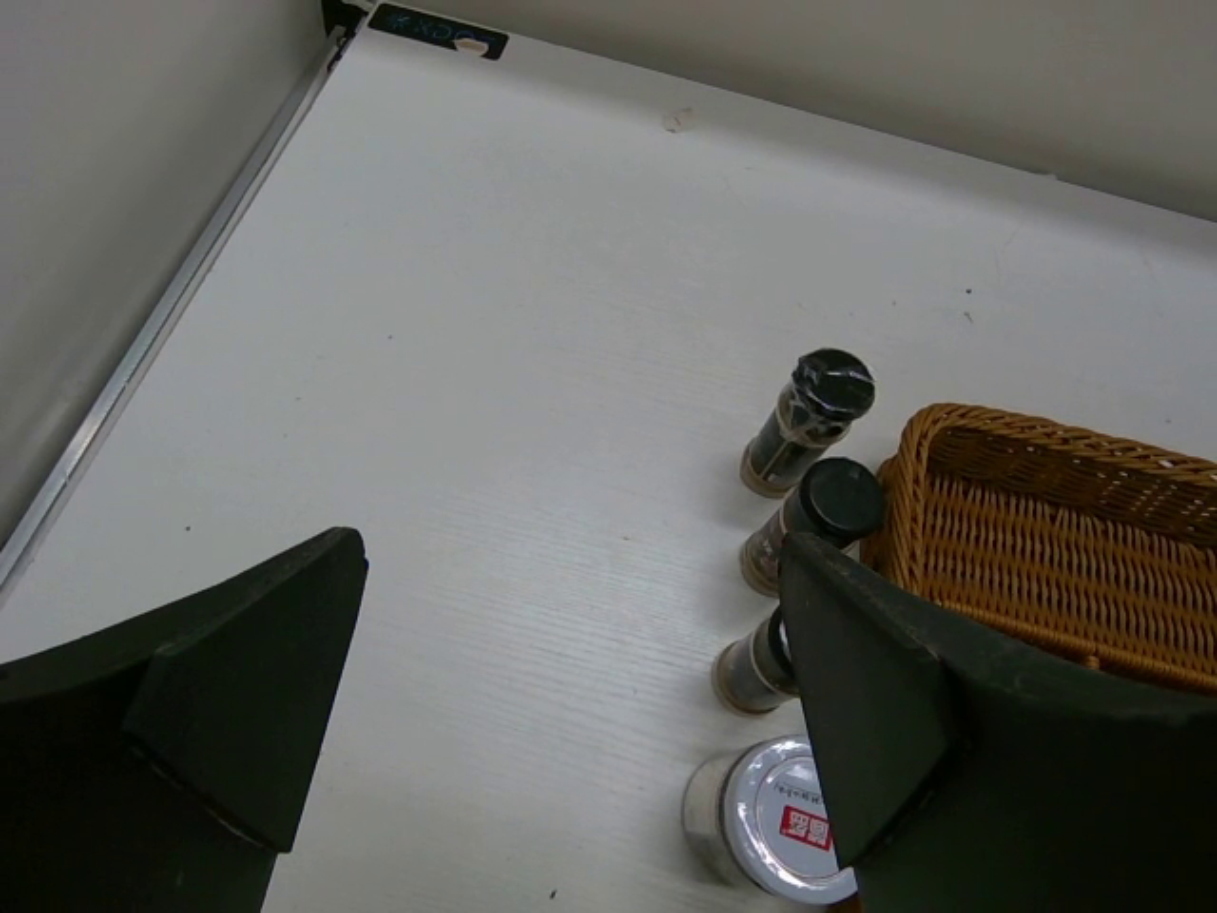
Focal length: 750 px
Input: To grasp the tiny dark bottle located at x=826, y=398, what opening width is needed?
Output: 3.5 cm
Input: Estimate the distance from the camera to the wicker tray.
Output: 45.2 cm
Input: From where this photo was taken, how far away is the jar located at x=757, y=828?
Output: 28.5 cm
